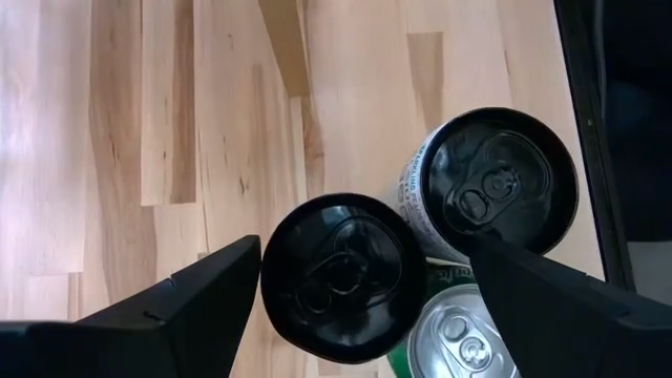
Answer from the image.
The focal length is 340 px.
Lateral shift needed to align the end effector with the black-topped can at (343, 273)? left 0.008 metres
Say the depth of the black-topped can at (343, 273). 0.114 metres
